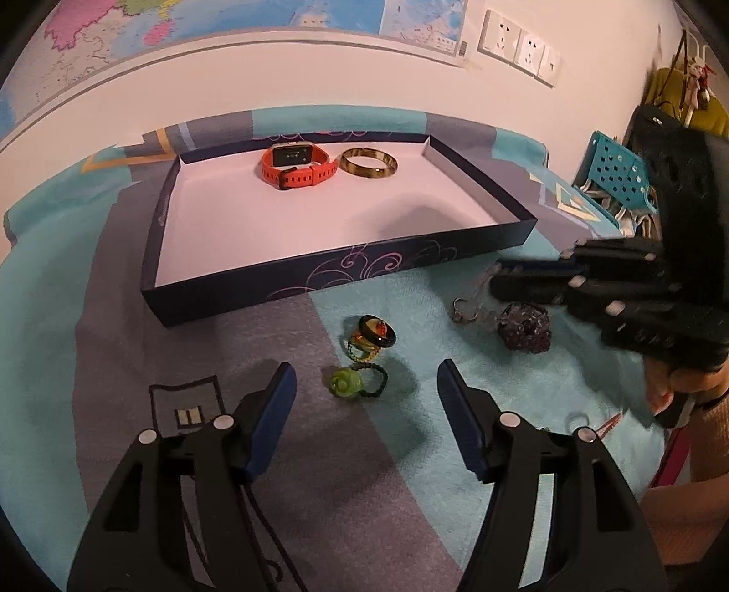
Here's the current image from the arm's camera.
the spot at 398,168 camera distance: 29 centimeters
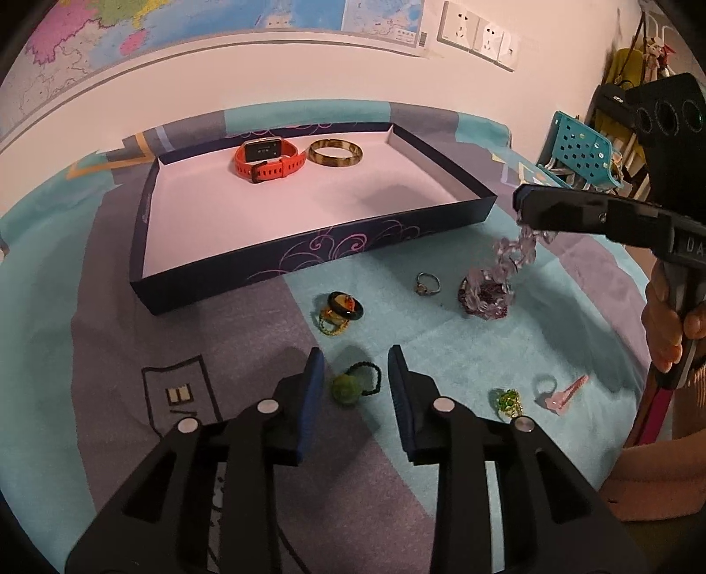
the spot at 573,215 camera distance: 9 centimeters
